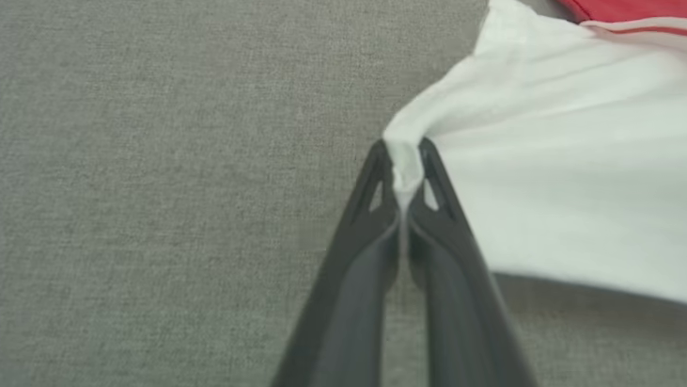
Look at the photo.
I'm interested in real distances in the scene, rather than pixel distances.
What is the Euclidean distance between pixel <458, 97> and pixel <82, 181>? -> Going straight from pixel <458, 97> to pixel <82, 181> covers 14.5 centimeters.
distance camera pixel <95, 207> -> The camera depth at pixel <95, 207> is 17.8 centimeters.
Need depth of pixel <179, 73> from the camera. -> The photo places pixel <179, 73> at a depth of 20.9 centimeters.
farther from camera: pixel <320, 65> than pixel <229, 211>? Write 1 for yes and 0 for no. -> 1
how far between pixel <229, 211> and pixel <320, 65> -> The segment joining pixel <229, 211> and pixel <320, 65> has a length of 8.1 centimeters.
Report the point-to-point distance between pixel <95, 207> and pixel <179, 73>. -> Going straight from pixel <95, 207> to pixel <179, 73> covers 6.8 centimeters.
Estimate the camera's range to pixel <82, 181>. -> Relative to the camera, pixel <82, 181> sits at a depth of 18.3 centimeters.
